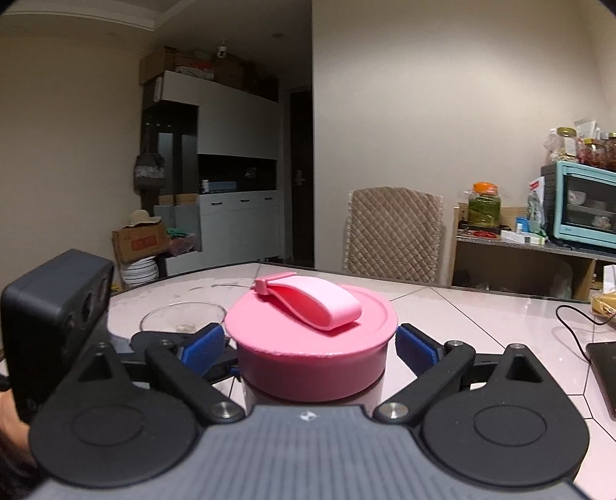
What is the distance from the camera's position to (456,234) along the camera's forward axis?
2.903 ft

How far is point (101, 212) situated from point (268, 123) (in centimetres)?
196.6

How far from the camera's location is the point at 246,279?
0.635 meters

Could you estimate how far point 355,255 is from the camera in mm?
1282

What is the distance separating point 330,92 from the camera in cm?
133.9

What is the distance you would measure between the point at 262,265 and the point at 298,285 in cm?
62.0

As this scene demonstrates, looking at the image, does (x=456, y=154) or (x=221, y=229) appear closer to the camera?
(x=456, y=154)

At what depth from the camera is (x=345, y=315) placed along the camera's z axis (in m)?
0.127

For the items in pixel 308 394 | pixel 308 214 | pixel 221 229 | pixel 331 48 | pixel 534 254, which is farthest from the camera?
pixel 308 214

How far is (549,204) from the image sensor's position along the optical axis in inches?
30.59

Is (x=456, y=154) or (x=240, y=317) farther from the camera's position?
(x=456, y=154)

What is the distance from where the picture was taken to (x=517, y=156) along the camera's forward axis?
0.969m

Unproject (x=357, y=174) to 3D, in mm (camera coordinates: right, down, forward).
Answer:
(238, -424, 1383)

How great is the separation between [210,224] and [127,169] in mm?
901

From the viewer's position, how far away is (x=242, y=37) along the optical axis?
1.897 meters

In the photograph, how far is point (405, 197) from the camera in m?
1.165

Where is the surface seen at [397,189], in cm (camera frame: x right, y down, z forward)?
(38.2, -30.4, 117.8)

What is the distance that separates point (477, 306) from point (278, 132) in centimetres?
311.2

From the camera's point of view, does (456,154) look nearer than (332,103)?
Yes

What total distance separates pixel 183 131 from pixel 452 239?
7.647 feet

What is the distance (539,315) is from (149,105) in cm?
262.4

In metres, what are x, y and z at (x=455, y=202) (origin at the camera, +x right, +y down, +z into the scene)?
(0.662, -0.259, 1.165)

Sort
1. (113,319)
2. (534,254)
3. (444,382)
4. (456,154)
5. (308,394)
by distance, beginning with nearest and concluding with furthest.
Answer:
(444,382) < (308,394) < (113,319) < (534,254) < (456,154)
